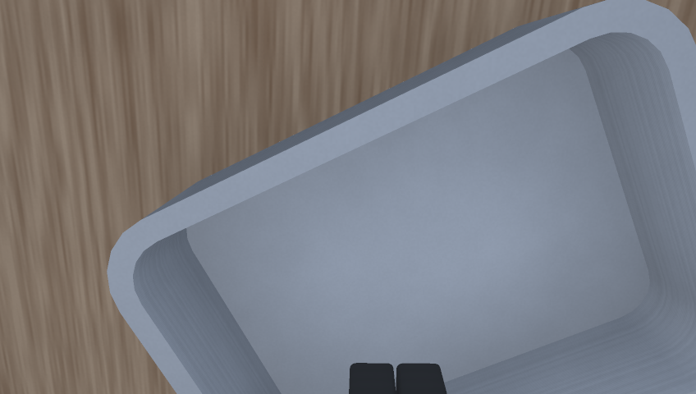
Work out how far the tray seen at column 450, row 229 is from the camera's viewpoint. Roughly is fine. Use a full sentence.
As far as I can tell, the tray seen at column 450, row 229 is 0.13 metres from the camera.
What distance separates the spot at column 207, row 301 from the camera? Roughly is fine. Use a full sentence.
From where the picture was taken, the spot at column 207, row 301 is about 0.13 metres away.
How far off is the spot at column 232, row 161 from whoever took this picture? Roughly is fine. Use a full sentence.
From where the picture was taken, the spot at column 232, row 161 is about 0.13 metres away.
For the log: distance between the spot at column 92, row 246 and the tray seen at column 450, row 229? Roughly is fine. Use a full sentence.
The distance separating the spot at column 92, row 246 and the tray seen at column 450, row 229 is roughly 0.11 metres.
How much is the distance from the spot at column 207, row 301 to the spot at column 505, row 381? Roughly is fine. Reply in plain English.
Straight-line distance, the spot at column 207, row 301 to the spot at column 505, row 381: 0.10 metres.
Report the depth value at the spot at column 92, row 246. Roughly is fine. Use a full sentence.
The distance from the camera to the spot at column 92, row 246 comes out to 0.14 metres.
